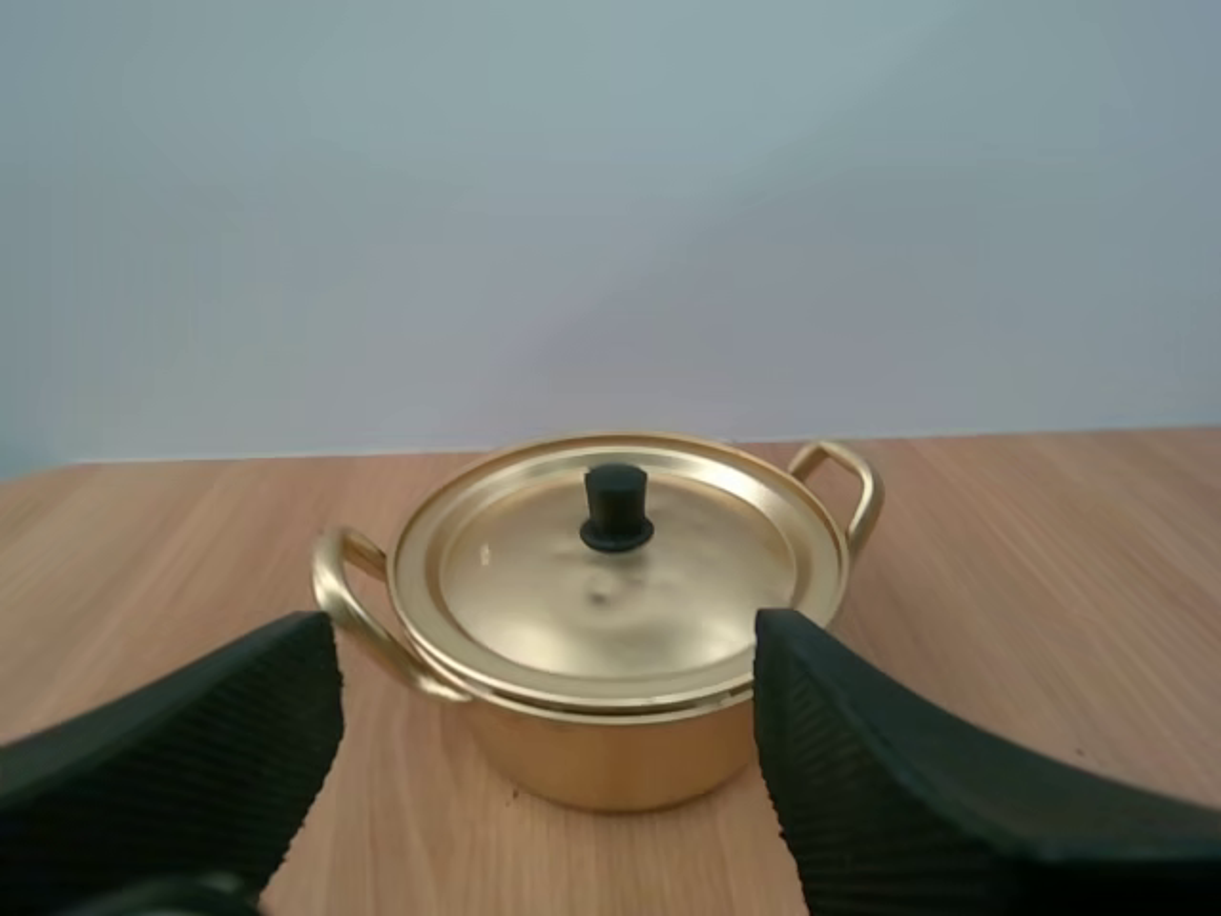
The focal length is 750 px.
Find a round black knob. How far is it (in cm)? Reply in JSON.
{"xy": [617, 525], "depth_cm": 26.9}
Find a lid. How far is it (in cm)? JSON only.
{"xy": [592, 573], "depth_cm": 25.9}
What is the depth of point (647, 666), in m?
0.225
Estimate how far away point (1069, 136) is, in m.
0.431
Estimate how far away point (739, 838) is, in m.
0.249
